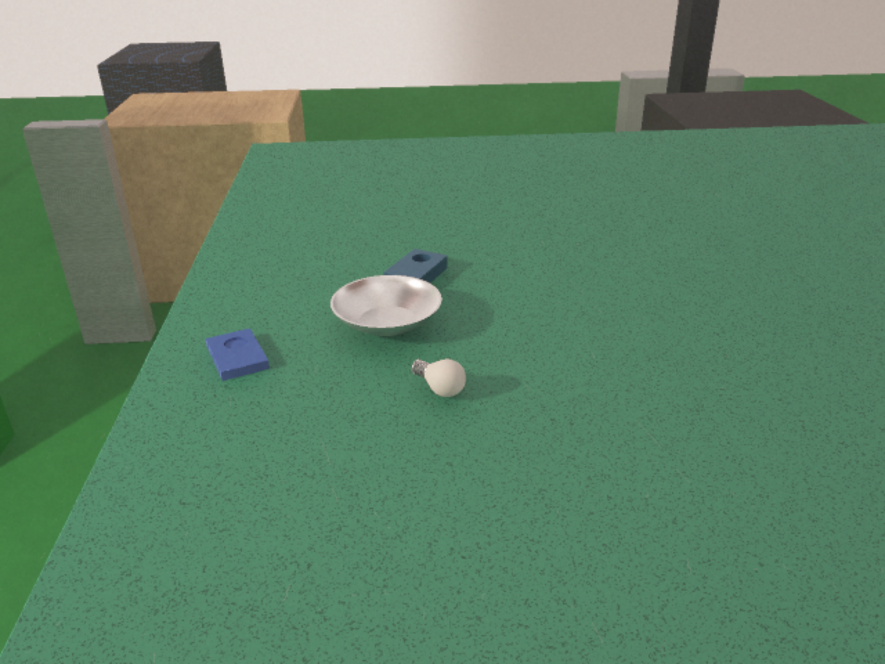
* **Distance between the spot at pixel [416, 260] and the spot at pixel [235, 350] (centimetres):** 24.9
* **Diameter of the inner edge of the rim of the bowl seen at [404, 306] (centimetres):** 10.3
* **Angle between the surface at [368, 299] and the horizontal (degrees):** 38
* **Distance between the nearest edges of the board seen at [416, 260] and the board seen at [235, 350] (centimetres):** 16.1
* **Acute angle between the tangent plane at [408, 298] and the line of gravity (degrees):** 52
